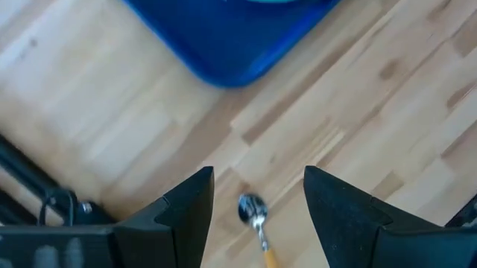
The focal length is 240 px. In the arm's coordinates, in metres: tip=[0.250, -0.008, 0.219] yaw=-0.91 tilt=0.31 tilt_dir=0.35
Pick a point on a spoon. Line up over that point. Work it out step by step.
Spoon: at (254, 214)
Where the gripper would land: (231, 140)
Error right in the picture ≈ 0.033 m
Error up in the picture ≈ -0.112 m
Picture right, in the arm's axes = (cos(yaw), sin(yaw)) = (cos(-0.91), sin(-0.91)) = (0.614, -0.790)
Picture up, in the arm's axes = (-sin(yaw), cos(yaw)) = (0.790, 0.614)
Move = error right × picture right + error up × picture up = 0.033 × (0.614, -0.790) + (-0.112) × (0.790, 0.614) = (-0.068, -0.095) m
New position = tip + move = (0.250, -0.008) + (-0.068, -0.095) = (0.182, -0.103) m
Distance to move = √((-0.068)² + (-0.095)²) = 0.117 m
Lined up before moving (within 0.02 m)? 0.117 ≥ 0.02, so no
